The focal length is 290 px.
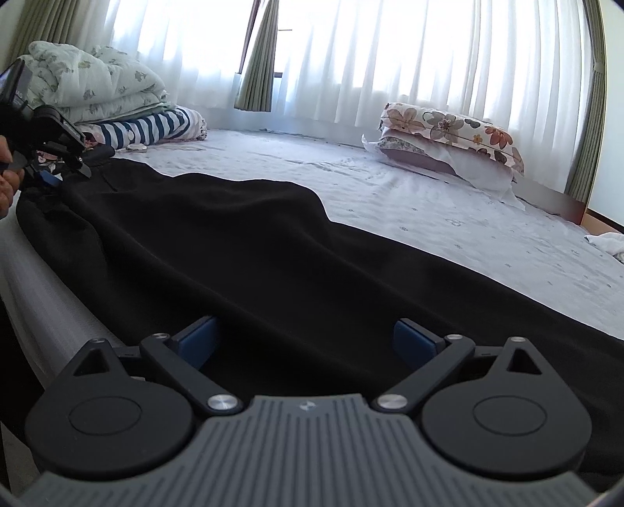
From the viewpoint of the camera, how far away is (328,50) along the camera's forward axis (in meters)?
1.542

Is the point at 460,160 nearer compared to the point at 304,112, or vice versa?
the point at 460,160

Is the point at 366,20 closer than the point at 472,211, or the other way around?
the point at 472,211

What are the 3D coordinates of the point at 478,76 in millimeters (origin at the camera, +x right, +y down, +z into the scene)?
(983, -999, 1277)

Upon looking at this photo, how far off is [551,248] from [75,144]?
3.005 ft

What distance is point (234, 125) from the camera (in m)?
1.861

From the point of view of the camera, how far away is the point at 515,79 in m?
1.189

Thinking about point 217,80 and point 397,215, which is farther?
point 217,80

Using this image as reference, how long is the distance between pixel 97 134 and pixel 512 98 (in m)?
1.982

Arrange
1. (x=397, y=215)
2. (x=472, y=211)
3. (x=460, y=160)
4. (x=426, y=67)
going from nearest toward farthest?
(x=397, y=215)
(x=472, y=211)
(x=460, y=160)
(x=426, y=67)

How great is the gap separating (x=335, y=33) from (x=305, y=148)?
101.7 cm

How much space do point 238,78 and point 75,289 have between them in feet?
6.370

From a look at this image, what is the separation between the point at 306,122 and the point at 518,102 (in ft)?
4.511

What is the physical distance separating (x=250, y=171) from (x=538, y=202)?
1.716m

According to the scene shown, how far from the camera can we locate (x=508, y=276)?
321 mm

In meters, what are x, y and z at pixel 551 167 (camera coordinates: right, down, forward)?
(1.459, -0.481, 1.258)

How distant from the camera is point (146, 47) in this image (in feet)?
3.130

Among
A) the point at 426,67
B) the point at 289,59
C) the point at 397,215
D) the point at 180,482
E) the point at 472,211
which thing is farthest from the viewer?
the point at 289,59

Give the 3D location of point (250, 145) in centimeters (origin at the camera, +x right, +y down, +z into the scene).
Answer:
(-22.1, -37.9, 102.5)

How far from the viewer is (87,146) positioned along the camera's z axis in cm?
51.6

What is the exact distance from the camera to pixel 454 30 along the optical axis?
1211 millimetres

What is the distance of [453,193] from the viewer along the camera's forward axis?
881 mm

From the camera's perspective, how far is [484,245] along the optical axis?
414 mm
